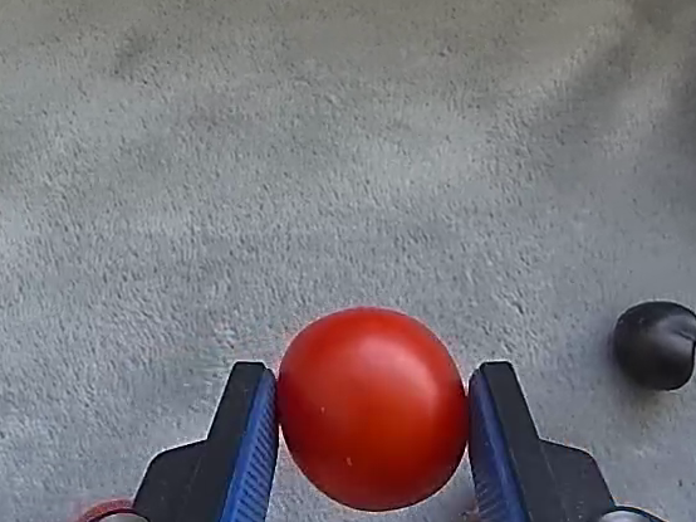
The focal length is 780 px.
**Question:** Is it false or true that the dark small fruit at (x=656, y=335) lies on the side of the cherry tomato at (x=371, y=396) opposite the left?
**Answer:** True.

**Question:** If an object at the centre and the dark small fruit at (x=656, y=335) were listed from left to right, would the dark small fruit at (x=656, y=335) be listed after or before the centre object?
**Answer:** After.

